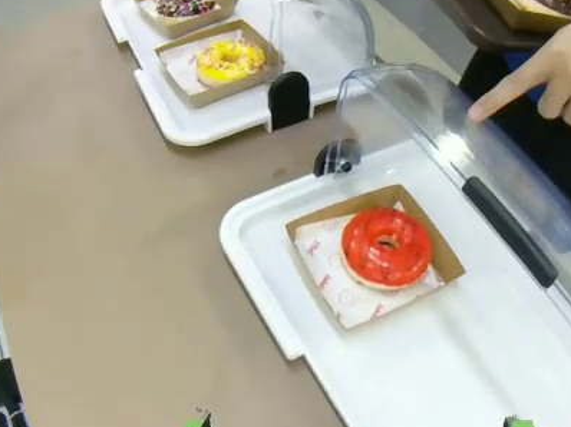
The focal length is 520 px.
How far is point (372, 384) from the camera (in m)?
0.47
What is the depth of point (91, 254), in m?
0.52
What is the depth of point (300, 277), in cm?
52.3
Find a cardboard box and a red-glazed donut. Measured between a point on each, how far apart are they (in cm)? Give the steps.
Cardboard box: at (172, 26), depth: about 68.5 cm
Red-glazed donut: at (386, 247), depth: about 51.7 cm
Gap in the image plane: about 46.7 cm
Depth gap = 68.5 - 51.7 = 16.8 cm
Total distance = sqrt(gap in the image plane^2 + depth gap^2) = sqrt(46.7^2 + 16.8^2) = 49.6 cm
